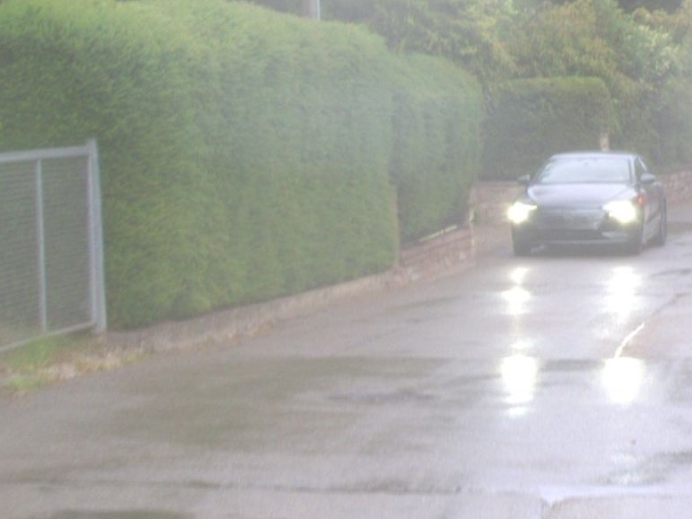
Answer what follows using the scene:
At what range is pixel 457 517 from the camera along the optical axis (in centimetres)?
1302

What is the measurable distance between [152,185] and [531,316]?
4330mm

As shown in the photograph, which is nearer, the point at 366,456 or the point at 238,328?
the point at 366,456

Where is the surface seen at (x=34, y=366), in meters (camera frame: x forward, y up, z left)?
(20.20, -0.70, 2.04)

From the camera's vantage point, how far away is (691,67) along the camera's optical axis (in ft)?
194

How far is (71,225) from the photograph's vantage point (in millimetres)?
23466

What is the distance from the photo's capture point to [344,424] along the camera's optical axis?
662 inches

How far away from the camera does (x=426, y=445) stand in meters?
15.7

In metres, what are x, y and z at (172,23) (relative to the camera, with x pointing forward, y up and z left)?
(23.96, 1.83, 1.35)

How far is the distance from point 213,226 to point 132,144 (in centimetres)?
149

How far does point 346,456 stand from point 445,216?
23919mm

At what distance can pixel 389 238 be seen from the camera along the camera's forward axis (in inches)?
1351

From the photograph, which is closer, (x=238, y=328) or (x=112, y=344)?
(x=112, y=344)

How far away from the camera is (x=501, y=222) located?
43868 millimetres

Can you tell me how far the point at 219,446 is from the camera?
15.6m

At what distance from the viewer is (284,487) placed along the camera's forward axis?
46.4 feet

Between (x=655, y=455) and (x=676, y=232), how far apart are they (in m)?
29.1

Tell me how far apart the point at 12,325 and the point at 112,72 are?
4.44 meters

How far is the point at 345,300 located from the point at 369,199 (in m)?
3.85

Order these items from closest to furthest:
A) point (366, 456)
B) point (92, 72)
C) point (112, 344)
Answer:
point (366, 456)
point (112, 344)
point (92, 72)

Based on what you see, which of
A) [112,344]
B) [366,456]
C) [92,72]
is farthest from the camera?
[92,72]

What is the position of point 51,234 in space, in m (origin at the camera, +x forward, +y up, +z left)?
(24.03, 0.19, 2.30)
